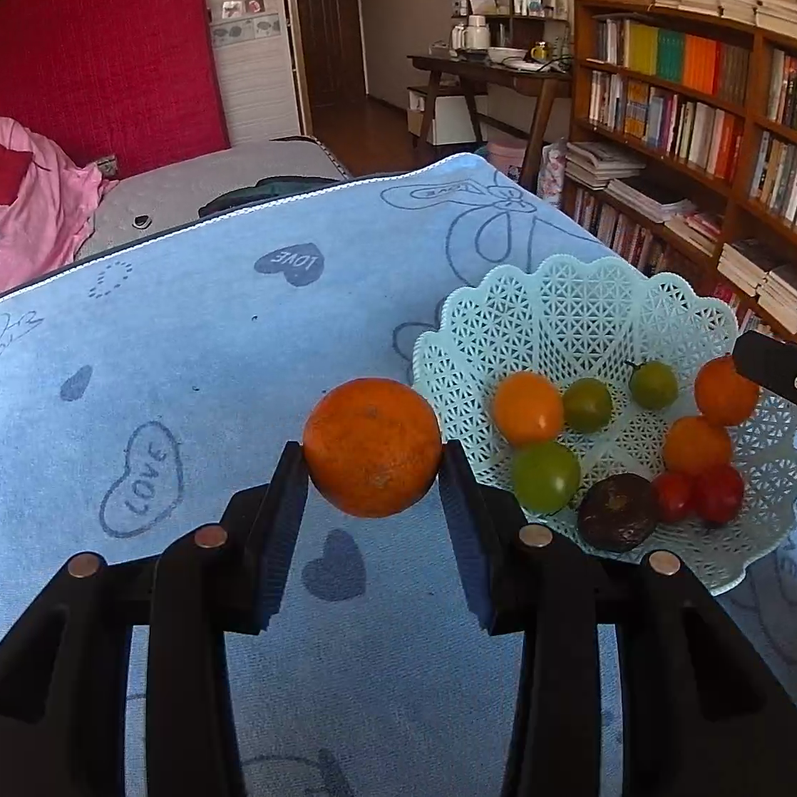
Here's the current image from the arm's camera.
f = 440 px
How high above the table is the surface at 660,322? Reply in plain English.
Relative to the table, the height of the surface at 660,322 is 4 cm.
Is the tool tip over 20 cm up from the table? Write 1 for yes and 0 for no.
0
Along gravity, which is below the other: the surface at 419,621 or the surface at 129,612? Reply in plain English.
Of the surface at 419,621 and the surface at 129,612, the surface at 419,621 is lower.
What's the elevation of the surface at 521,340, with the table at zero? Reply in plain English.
The surface at 521,340 is 2 cm above the table.
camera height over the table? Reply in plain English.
The lens's height over the table is 20 cm.
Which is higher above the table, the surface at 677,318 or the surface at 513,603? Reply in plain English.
Of the surface at 677,318 and the surface at 513,603, the surface at 513,603 is higher.
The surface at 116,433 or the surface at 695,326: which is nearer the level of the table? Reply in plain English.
The one that's lower is the surface at 116,433.
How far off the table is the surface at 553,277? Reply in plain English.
The surface at 553,277 is 5 cm above the table.
